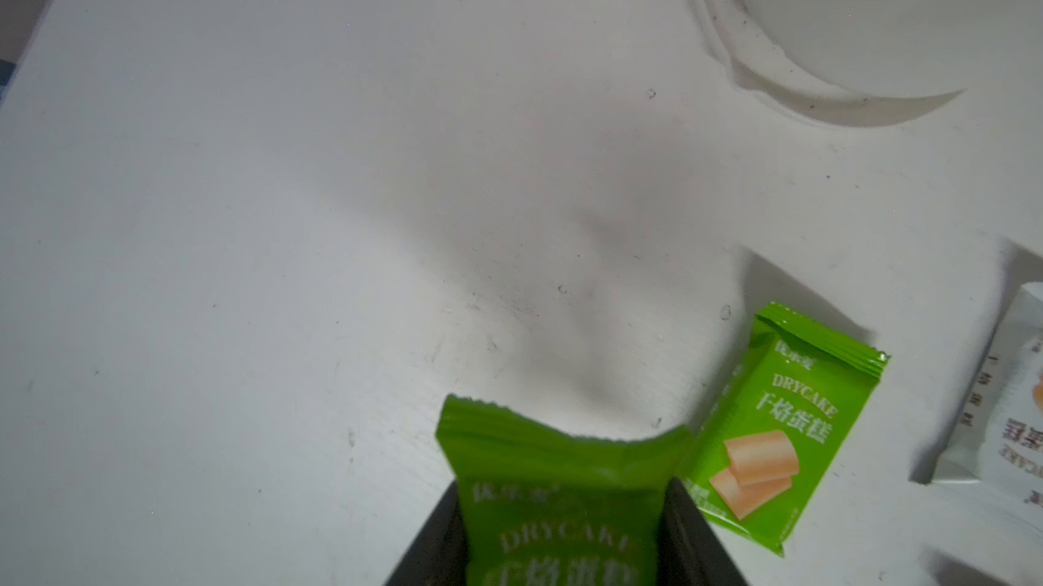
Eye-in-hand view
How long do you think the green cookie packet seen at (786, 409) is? Best guess, 76 millimeters.
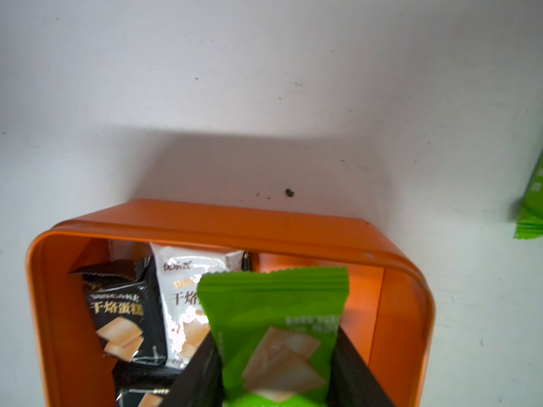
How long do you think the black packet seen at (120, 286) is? Best guess, 61 millimeters.
